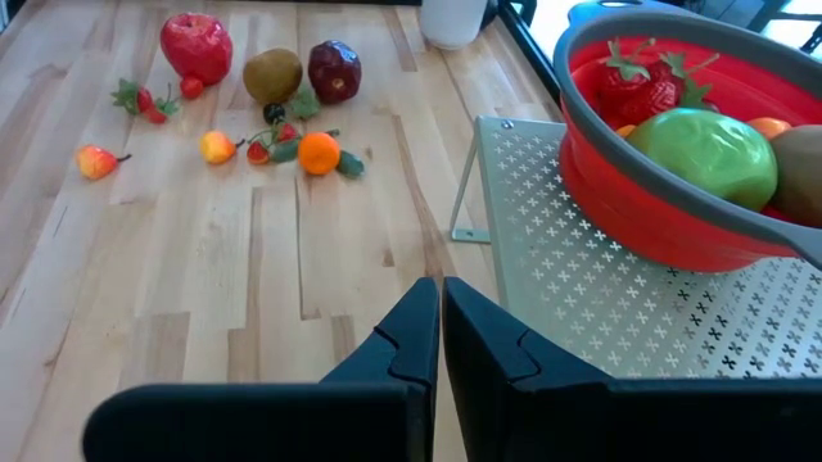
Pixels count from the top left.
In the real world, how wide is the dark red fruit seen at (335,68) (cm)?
My estimate is 6.3 cm.
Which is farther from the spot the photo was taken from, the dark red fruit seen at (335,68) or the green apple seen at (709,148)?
I'd go with the dark red fruit.
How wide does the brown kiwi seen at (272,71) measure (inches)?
Probably around 2.7 in.
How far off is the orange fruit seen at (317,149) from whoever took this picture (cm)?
The depth is 42.5 cm.
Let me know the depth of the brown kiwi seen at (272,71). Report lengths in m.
The brown kiwi seen at (272,71) sits about 0.477 m away.
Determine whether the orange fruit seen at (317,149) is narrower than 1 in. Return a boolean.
False
